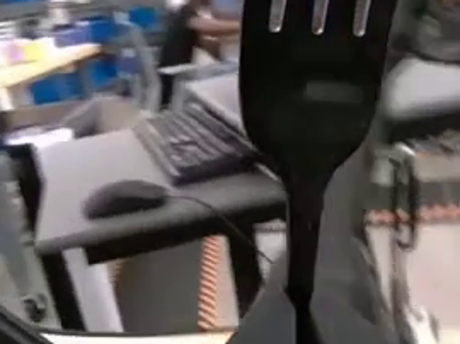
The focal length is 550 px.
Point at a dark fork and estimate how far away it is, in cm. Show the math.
Pixel: (310, 65)
Edge pixels: (242, 110), (366, 134)
Span in the image = sqrt((366 - 242)^2 + (134 - 110)^2) = 126 px
Real span: about 2.4 cm
Distance from the camera = focal length * real span / span in the image = 550 * 2.4 / 126 = 10.5 cm
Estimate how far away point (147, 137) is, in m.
1.068
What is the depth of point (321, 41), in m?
0.102
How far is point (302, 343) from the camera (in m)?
0.089
